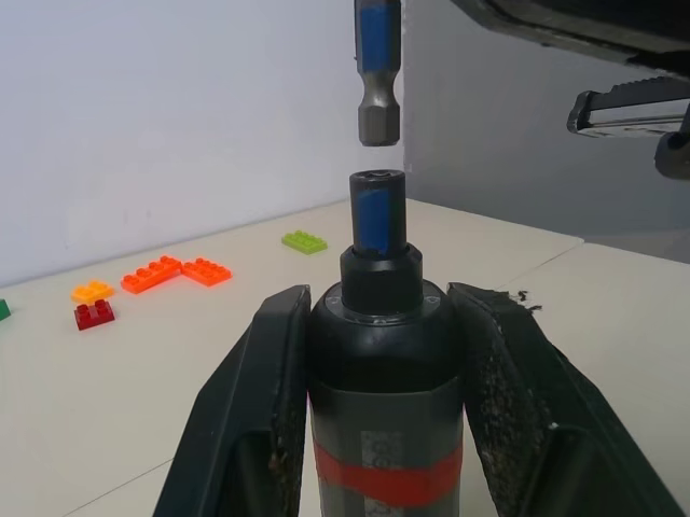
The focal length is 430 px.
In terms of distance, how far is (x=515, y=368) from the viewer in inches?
2.49

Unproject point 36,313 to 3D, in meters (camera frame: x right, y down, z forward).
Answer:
(-0.320, 0.055, 0.435)

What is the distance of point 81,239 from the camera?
54.7 cm

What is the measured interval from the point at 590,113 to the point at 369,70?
86 millimetres

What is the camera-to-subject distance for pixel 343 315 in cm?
8.3

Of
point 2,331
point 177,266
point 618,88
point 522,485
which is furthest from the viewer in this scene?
point 177,266

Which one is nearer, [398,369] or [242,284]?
[398,369]

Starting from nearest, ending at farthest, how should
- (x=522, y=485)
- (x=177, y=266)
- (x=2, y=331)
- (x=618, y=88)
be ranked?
(x=522, y=485) < (x=618, y=88) < (x=2, y=331) < (x=177, y=266)

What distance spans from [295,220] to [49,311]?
1.209 feet

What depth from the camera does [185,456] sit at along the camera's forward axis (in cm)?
5.8

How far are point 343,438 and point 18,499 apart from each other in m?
0.25

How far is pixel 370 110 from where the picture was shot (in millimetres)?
74

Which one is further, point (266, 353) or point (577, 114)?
point (577, 114)

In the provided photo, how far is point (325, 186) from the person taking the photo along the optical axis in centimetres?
76.6

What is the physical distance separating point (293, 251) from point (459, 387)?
1.618ft

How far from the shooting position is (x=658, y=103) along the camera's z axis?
0.343ft

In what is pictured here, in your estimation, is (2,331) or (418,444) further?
(2,331)

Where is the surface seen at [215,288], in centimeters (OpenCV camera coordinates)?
(-14.4, 3.0, 47.0)

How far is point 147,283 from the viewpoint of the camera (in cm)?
47.6

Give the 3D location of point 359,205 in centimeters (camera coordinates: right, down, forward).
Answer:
(0.3, -1.0, 7.9)

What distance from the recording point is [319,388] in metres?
0.08

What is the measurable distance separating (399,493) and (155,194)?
593mm
